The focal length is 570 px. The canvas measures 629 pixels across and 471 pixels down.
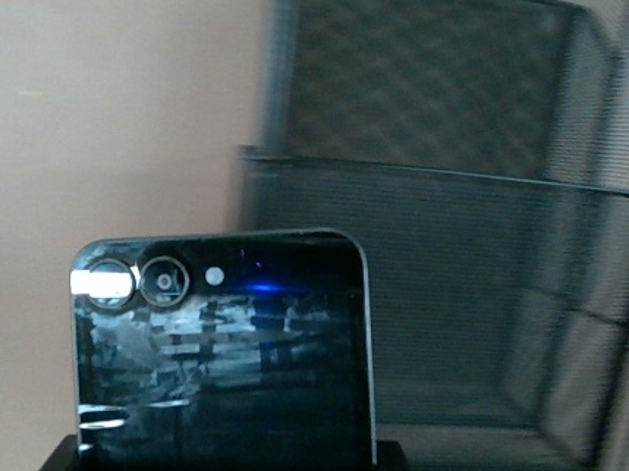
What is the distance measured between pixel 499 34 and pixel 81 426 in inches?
16.71

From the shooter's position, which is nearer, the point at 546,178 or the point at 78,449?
the point at 78,449

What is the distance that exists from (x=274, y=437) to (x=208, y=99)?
1.078 ft

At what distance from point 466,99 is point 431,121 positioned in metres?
0.03

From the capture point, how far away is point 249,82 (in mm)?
422

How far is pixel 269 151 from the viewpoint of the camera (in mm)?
330

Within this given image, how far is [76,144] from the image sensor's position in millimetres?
406

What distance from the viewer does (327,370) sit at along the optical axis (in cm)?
13.5

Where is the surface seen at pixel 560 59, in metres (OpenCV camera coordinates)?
(0.193, -0.138, 0.463)

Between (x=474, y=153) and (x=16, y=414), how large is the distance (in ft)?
1.39

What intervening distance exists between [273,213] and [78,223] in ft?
0.61

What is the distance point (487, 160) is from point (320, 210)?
20.3 centimetres

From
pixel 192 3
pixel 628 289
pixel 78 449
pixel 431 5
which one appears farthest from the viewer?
pixel 431 5

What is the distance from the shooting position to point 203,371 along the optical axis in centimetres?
13.3

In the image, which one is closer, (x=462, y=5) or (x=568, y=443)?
(x=568, y=443)

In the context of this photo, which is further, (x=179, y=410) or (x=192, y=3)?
(x=192, y=3)

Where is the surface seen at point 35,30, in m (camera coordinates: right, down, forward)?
(-0.195, -0.144, 0.387)

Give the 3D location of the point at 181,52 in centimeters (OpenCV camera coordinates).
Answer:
(-9.7, -13.2, 40.8)

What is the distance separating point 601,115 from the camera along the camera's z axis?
418 millimetres

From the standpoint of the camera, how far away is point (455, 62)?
447 millimetres

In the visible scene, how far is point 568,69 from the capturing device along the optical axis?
466 mm

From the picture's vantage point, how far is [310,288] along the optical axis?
0.14m

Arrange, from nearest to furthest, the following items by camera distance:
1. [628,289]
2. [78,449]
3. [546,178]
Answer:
1. [78,449]
2. [628,289]
3. [546,178]
